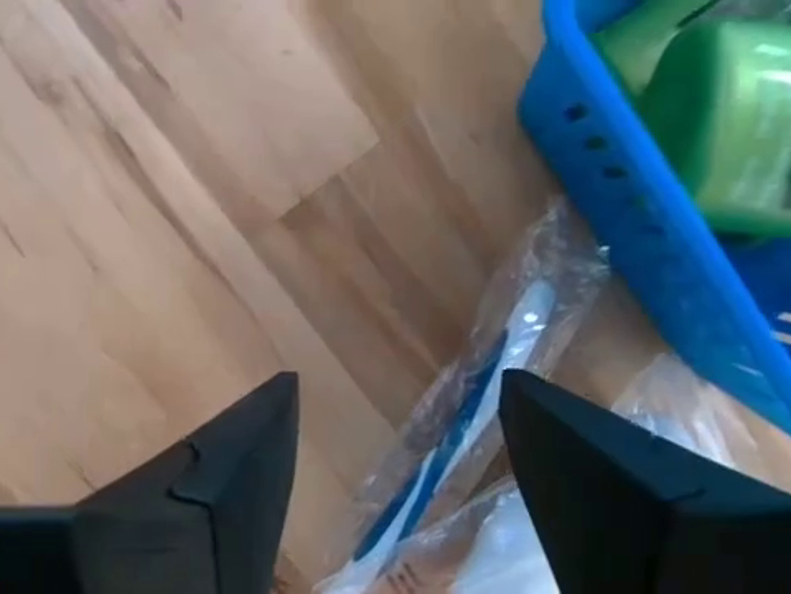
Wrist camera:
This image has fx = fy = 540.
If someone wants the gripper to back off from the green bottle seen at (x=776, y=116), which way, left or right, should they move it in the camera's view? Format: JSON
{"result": "left"}
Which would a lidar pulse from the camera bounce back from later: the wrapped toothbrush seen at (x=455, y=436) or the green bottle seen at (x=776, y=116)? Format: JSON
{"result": "the wrapped toothbrush"}
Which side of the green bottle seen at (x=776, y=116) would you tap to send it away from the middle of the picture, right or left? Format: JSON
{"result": "left"}
